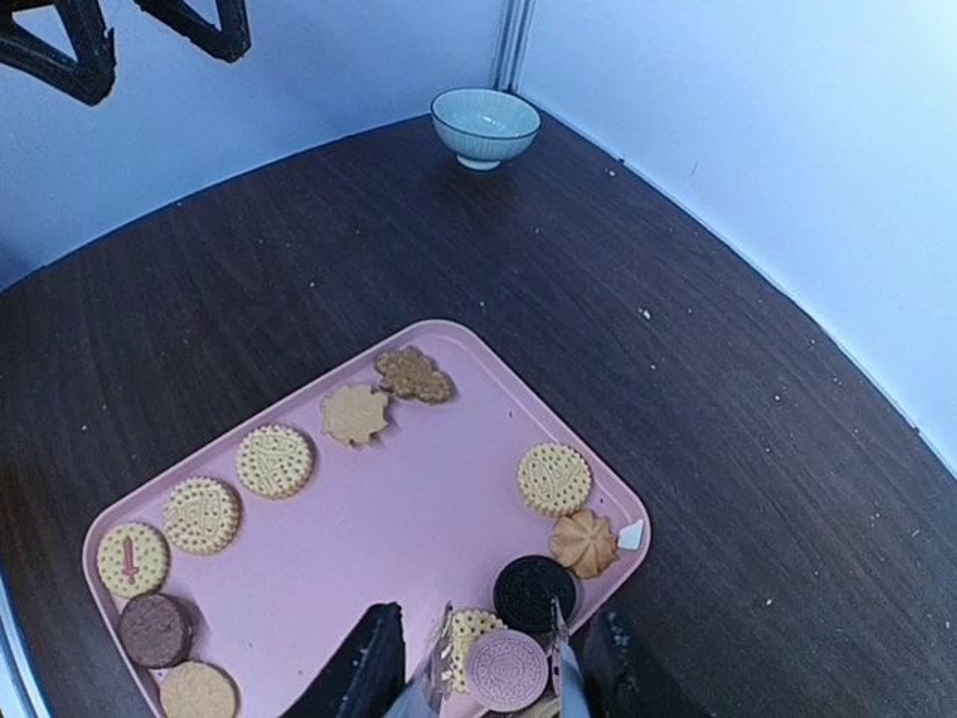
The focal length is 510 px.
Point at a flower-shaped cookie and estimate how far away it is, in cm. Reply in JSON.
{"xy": [410, 374], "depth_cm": 33.3}
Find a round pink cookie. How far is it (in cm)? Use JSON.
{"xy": [506, 666], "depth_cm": 23.2}
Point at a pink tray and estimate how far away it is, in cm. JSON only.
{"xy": [413, 519], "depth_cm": 28.6}
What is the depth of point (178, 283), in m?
0.363
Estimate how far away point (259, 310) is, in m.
0.360
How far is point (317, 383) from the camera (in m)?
0.318
